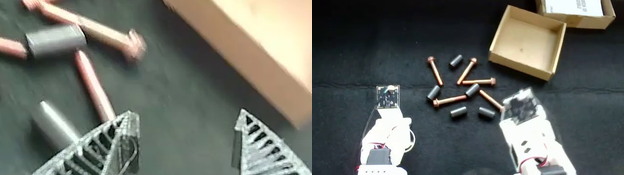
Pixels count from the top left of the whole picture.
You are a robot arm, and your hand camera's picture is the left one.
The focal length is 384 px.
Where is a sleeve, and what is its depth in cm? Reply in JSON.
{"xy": [53, 122], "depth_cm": 22.1}
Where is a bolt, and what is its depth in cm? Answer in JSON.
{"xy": [93, 86], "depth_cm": 24.4}
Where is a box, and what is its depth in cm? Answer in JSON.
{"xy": [282, 7], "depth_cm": 34.3}
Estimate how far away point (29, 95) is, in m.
0.24
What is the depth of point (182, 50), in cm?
29.1
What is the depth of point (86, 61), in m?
0.25
